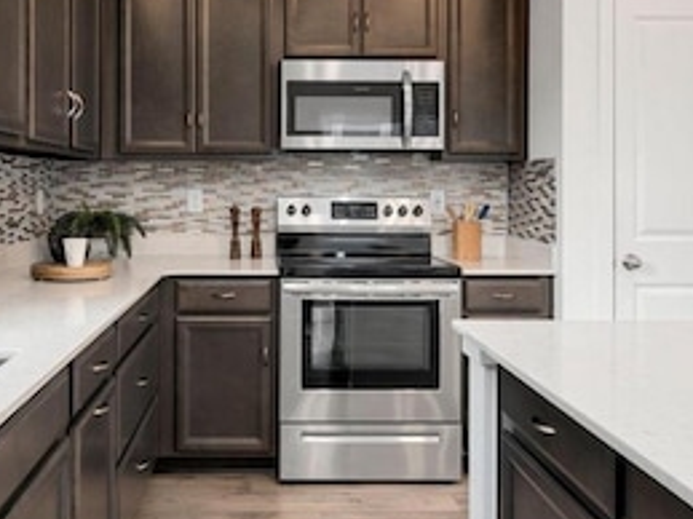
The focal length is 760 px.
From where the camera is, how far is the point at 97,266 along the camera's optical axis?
2969 mm

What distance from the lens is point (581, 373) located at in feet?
4.71

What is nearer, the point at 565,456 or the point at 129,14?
the point at 565,456

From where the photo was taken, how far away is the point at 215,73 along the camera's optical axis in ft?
11.2

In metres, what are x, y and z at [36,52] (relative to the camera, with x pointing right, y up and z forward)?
(-1.00, 0.66, 2.31)

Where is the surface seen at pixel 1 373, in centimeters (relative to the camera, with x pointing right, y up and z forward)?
(-65, -21, 139)

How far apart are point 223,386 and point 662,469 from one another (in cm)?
238

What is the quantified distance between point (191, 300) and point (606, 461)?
2.18 m

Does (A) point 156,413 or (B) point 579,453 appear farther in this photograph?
(A) point 156,413

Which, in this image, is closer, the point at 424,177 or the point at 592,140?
the point at 592,140

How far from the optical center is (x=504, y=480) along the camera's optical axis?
1.70m

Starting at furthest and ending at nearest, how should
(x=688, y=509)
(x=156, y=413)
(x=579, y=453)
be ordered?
1. (x=156, y=413)
2. (x=579, y=453)
3. (x=688, y=509)

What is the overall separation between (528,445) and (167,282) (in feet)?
6.29

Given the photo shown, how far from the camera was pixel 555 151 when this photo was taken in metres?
3.25

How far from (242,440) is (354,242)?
108 cm

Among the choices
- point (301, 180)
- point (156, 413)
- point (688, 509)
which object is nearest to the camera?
point (688, 509)

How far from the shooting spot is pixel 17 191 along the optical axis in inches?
126

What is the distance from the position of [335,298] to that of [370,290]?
146 millimetres

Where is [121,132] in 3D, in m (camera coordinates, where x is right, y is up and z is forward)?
(-1.05, 0.59, 3.40)

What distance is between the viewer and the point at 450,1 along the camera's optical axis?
348 cm

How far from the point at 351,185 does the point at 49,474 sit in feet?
8.21

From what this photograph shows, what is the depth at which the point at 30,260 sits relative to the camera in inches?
132

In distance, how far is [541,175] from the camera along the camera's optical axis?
340cm
